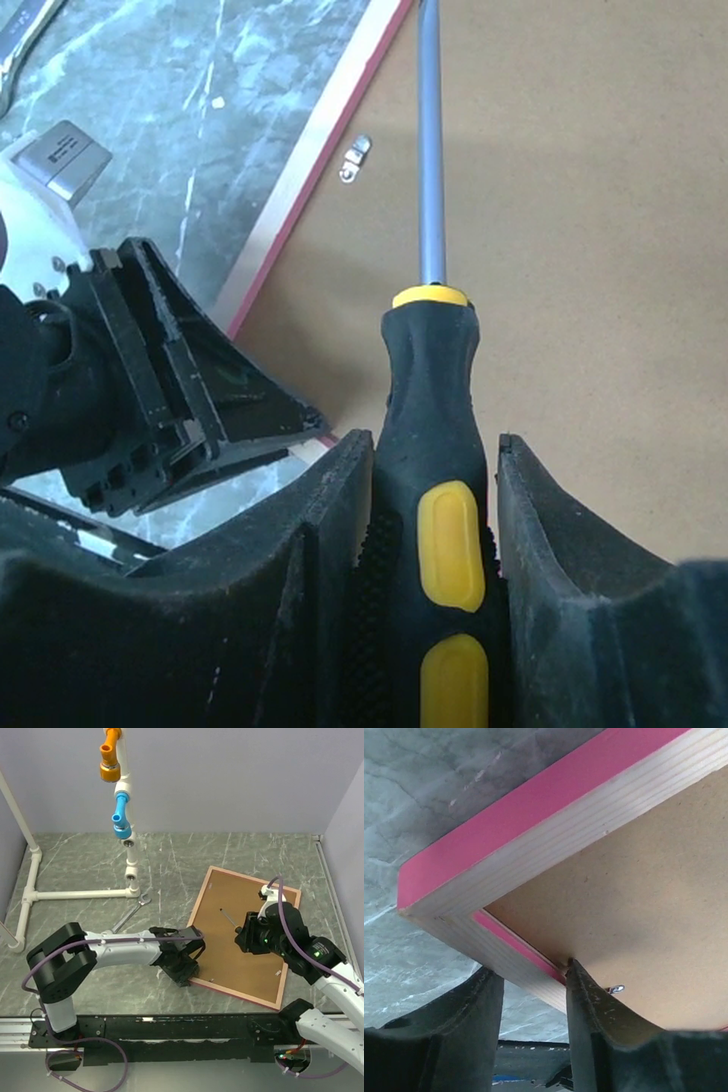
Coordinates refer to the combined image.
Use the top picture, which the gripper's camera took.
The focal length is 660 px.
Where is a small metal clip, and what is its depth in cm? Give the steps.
Position in the image: (355, 156)
Endpoints: (342, 182), (366, 135)
Size in the image = sqrt((366 - 342)**2 + (182 - 135)**2) = 53 px
True size ~ 2.6 cm
Depth = focal length * true size / size in the image = 660 * 2.6 / 53 = 32.4 cm
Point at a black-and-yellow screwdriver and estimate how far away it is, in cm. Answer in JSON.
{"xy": [436, 394], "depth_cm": 12.5}
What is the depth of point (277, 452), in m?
0.337
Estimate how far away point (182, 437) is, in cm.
24.8
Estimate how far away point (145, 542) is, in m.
0.387
